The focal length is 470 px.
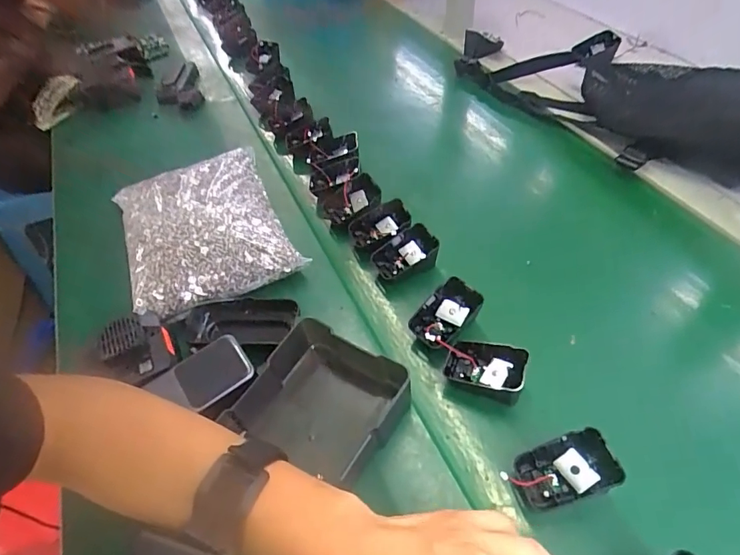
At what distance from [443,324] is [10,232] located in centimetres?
114.7

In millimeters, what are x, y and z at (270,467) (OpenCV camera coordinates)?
(-64, 122, 301)

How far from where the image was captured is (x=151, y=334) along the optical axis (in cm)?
43.2

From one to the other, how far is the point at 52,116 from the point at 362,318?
26.09 inches

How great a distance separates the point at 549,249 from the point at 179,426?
58.2 cm

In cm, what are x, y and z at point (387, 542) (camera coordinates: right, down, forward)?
(1.0, 15.3, 27.0)

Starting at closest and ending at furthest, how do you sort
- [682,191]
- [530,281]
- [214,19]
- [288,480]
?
1. [288,480]
2. [682,191]
3. [530,281]
4. [214,19]

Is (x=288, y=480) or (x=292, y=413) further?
(x=292, y=413)

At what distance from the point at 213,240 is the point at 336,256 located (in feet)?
0.444

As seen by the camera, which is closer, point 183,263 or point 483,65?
point 183,263

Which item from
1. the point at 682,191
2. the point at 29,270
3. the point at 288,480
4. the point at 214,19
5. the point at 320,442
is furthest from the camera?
the point at 29,270

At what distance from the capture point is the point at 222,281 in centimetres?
47.7

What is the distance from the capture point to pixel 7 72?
0.868 meters

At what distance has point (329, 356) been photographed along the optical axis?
0.444 meters

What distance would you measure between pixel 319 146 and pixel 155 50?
458 mm

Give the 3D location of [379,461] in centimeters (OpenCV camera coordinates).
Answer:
(0.7, 15.1, 38.4)

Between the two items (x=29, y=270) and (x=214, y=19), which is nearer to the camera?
(x=214, y=19)

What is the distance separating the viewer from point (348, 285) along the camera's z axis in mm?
507

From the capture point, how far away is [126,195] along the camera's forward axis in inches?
22.91

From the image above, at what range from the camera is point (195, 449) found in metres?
0.315

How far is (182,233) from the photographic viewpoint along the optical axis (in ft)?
1.627

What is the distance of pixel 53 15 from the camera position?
0.870 m

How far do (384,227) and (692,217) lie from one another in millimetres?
355
